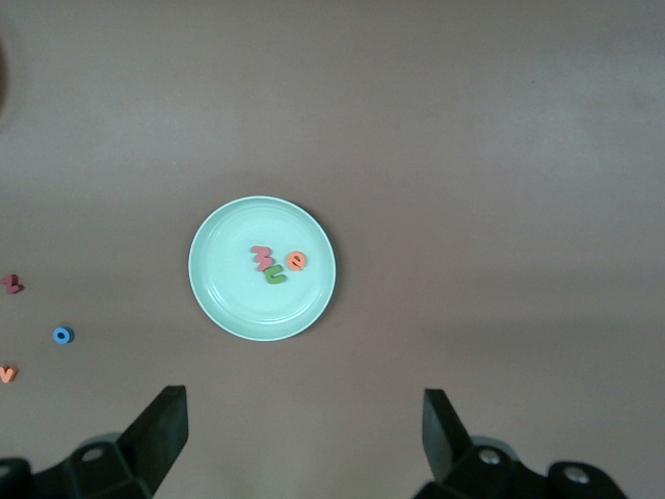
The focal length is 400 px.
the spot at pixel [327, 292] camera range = 0.545 meters
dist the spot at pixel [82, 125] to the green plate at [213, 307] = 0.306 meters
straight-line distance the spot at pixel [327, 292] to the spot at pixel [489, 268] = 0.223 meters
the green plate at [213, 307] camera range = 0.562 meters
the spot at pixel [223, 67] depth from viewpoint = 0.521 meters
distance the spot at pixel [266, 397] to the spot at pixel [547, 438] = 0.416 meters
